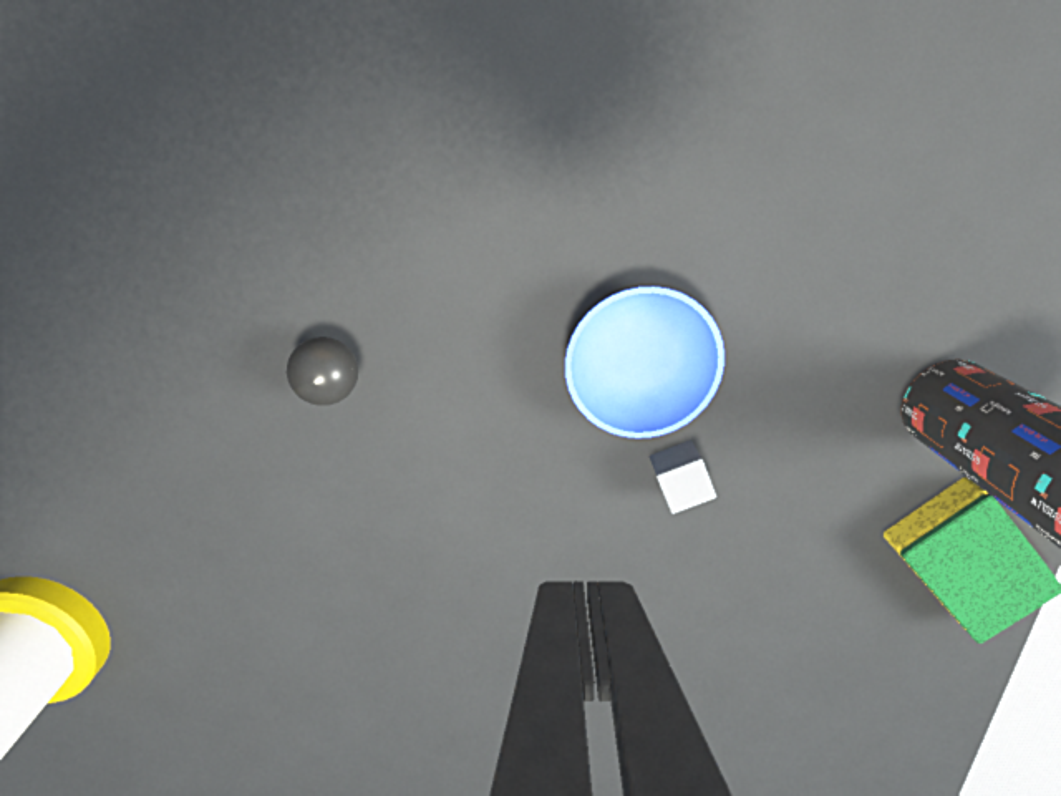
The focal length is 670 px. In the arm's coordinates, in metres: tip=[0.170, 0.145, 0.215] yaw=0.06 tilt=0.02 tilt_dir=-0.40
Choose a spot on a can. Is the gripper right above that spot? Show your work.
Can: at (992, 436)
Spot straight below the gripper: (541, 292)
Error right in the image ≈ 0.214 m
Error up in the image ≈ -0.055 m
Image right, in the arm's axes = (cos(yaw), sin(yaw)) = (cos(0.06), sin(0.06)) = (0.998, 0.060)
Image up, in the arm's axes = (-sin(yaw), cos(yaw)) = (-0.060, 0.998)
Move = error right × image right + error up × image up = 0.214 × (0.998, 0.060) + (-0.055) × (-0.060, 0.998) = (0.217, -0.042) m
New position = tip + move = (0.170, 0.145) + (0.217, -0.042) = (0.387, 0.103) m
Length of the move = √(0.217² + (-0.042)²) = 0.221 m
Lined up (within 0.02 m)? 0.221 ≥ 0.02, so no
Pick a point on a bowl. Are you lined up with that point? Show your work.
Bowl: at (644, 362)
Spot straight below the gripper: (541, 292)
Error right in the image ≈ 0.059 m
Error up in the image ≈ -0.040 m
Image right, in the arm's axes = (cos(yaw), sin(yaw)) = (cos(0.06), sin(0.06)) = (0.998, 0.060)
Image up, in the arm's axes = (-sin(yaw), cos(yaw)) = (-0.060, 0.998)
Move = error right × image right + error up × image up = 0.059 × (0.998, 0.060) + (-0.040) × (-0.060, 0.998) = (0.061, -0.036) m
New position = tip + move = (0.170, 0.145) + (0.061, -0.036) = (0.231, 0.109) m
Length of the move = √(0.061² + (-0.036)²) = 0.071 m
Lined up (within 0.02 m)? 0.071 ≥ 0.02, so no
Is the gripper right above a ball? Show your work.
Ball: at (322, 370)
Spot straight below the gripper: (541, 292)
Error right in the image ≈ -0.114 m
Error up in the image ≈ -0.032 m
Image right, in the arm's axes = (cos(yaw), sin(yaw)) = (cos(0.06), sin(0.06)) = (0.998, 0.060)
Image up, in the arm's axes = (-sin(yaw), cos(yaw)) = (-0.060, 0.998)
Move = error right × image right + error up × image up = -0.114 × (0.998, 0.060) + (-0.032) × (-0.060, 0.998) = (-0.112, -0.039) m
New position = tip + move = (0.170, 0.145) + (-0.112, -0.039) = (0.058, 0.106) m
Length of the move = √((-0.112)² + (-0.039)²) = 0.119 m
Lined up (within 0.02 m)? 0.119 ≥ 0.02, so no
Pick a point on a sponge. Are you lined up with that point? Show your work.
Sponge: at (973, 559)
Spot straight below the gripper: (541, 292)
Error right in the image ≈ 0.263 m
Error up in the image ≈ -0.160 m
Image right, in the arm's axes = (cos(yaw), sin(yaw)) = (cos(0.06), sin(0.06)) = (0.998, 0.060)
Image up, in the arm's axes = (-sin(yaw), cos(yaw)) = (-0.060, 0.998)
Move = error right × image right + error up × image up = 0.263 × (0.998, 0.060) + (-0.160) × (-0.060, 0.998) = (0.272, -0.144) m
New position = tip + move = (0.170, 0.145) + (0.272, -0.144) = (0.442, 0.001) m
Length of the move = √(0.272² + (-0.144)²) = 0.308 m
Lined up (within 0.02 m)? 0.308 ≥ 0.02, so no
